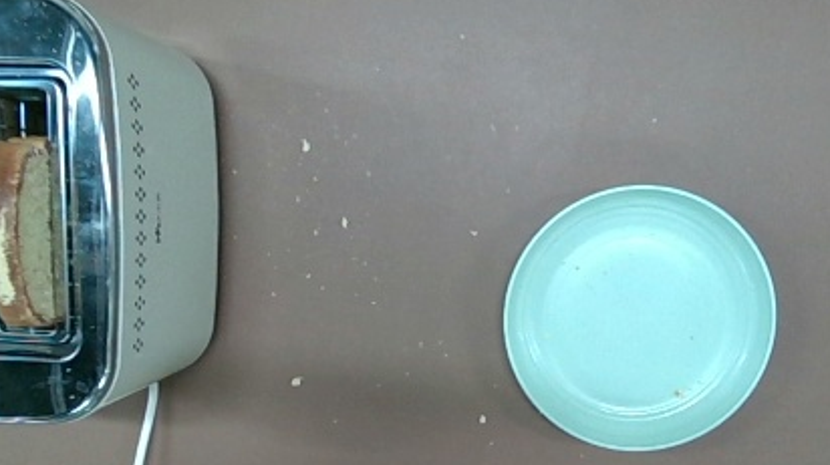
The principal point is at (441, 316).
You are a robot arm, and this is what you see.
<question>Give the 3D coordinates of the toaster relative to the camera origin, in inches, with the axis convention x right, y down, z forward.</question>
<answer>(-9.0, -5.5, 16.6)</answer>
